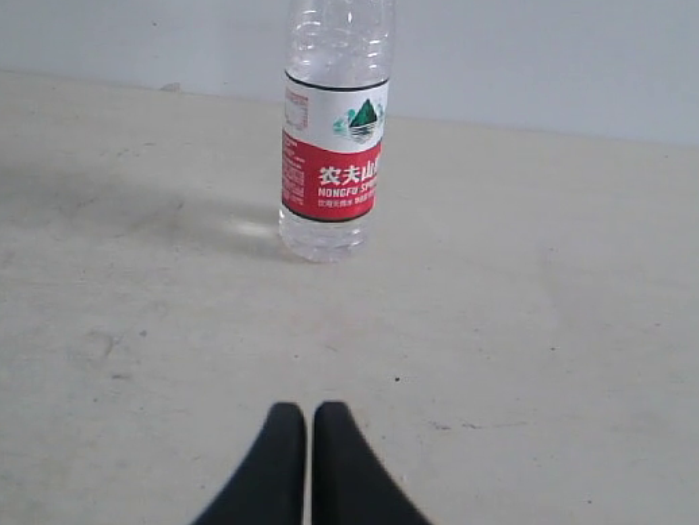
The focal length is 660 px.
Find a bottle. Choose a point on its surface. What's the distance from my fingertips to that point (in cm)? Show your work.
Where the fingertips would meet: pixel (317, 447), depth ≈ 12.0 cm
Bottle: pixel (342, 14), depth ≈ 37.2 cm
Forward = object depth - fingertip depth = 37.2 - 12.0 = 25.2 cm
Right of the fingertips ≈ 1.3 cm
Down from the fingertips ≈ -17.5 cm
Straight-line distance = √(forward² + right² + down²) = √(25.2² + 1.3² + (-17.5)²) = 30.7 cm
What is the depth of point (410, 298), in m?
0.430
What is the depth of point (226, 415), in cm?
34.3
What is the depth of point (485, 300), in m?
0.434
